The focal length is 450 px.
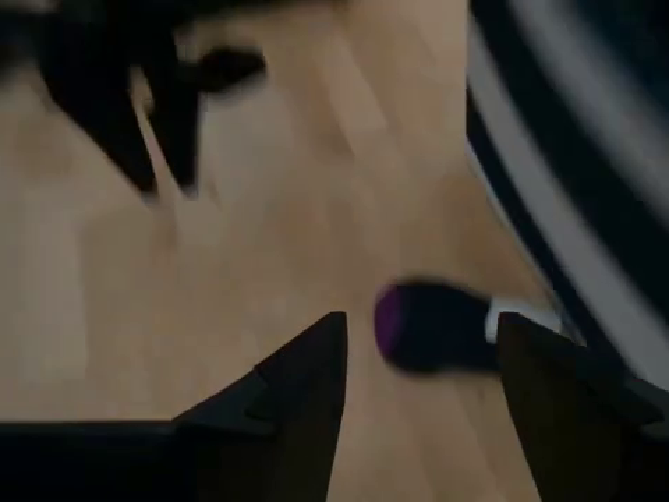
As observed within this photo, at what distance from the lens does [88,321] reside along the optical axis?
39.7 centimetres

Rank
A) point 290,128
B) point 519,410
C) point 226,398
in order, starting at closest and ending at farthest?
1. point 226,398
2. point 519,410
3. point 290,128

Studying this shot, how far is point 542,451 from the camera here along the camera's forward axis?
0.080 meters

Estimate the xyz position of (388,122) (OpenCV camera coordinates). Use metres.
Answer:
(0.056, -0.133, 0.463)

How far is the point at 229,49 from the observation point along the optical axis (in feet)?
1.085

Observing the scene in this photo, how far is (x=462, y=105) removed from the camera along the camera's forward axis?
46.4 centimetres

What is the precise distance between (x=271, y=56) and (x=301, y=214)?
0.722 ft

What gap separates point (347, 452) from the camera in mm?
323

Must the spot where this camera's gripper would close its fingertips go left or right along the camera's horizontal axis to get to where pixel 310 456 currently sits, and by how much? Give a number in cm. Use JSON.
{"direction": "left", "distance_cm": 2.5}

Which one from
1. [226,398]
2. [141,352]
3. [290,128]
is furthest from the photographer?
[290,128]

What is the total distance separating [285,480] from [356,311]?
31.2cm

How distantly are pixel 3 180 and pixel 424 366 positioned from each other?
0.453 m

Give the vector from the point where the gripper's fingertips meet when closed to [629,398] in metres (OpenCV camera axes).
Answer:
(0.022, 0.002, -0.046)

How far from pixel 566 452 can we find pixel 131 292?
396mm

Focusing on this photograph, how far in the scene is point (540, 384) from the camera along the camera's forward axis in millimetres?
80

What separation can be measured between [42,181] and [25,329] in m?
0.158

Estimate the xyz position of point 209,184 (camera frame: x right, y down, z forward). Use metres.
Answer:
(-0.119, -0.064, 0.450)

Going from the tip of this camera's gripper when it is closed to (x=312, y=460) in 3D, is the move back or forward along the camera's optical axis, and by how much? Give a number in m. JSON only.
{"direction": "back", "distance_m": 0.032}

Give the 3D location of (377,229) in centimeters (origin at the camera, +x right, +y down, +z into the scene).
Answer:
(3.9, -1.9, 40.5)

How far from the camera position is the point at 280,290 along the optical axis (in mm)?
388

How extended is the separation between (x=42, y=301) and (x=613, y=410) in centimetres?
45.7

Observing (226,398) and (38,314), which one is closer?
(226,398)

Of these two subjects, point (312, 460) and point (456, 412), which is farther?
point (456, 412)

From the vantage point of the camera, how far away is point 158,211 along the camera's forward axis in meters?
0.443

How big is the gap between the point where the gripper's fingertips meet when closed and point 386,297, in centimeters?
23.2

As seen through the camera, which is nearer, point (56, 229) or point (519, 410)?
point (519, 410)

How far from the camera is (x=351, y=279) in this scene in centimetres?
38.5
